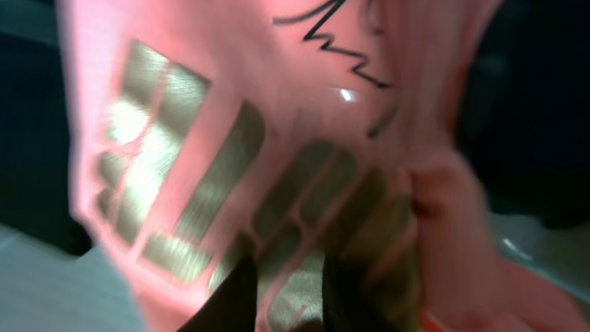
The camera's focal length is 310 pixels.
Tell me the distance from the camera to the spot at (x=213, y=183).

3.5 inches

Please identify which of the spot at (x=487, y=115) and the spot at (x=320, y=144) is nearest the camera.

the spot at (x=320, y=144)

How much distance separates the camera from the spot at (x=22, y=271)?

6.8 inches

